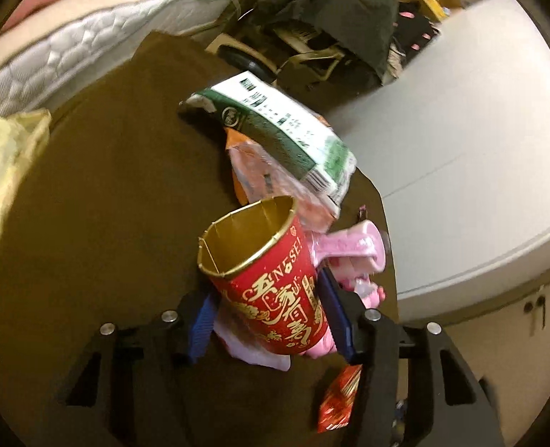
Prompt: What's the distance between pixel column 132, row 278 and the green-and-white bag at pixel column 282, row 135?
Response: 5.7 in

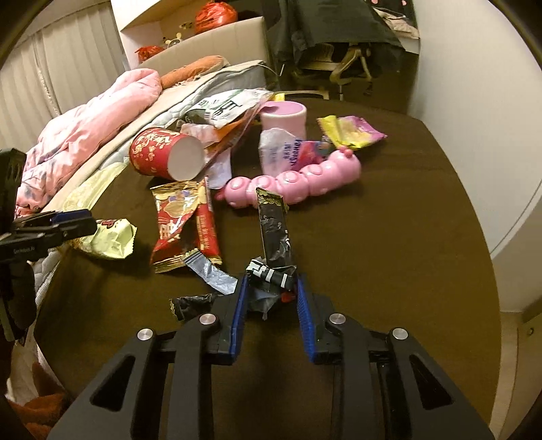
Prompt: What's the distance between the crumpled black wrapper at pixel column 274, row 244 and the silver foil scrap at pixel column 212, row 276?
Response: 2.0 in

